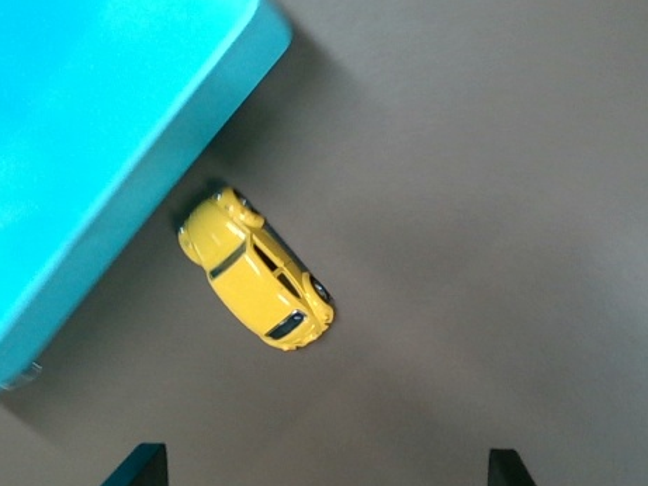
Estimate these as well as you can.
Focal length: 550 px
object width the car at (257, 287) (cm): 5.0
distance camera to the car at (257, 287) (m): 0.311
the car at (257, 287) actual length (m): 0.106
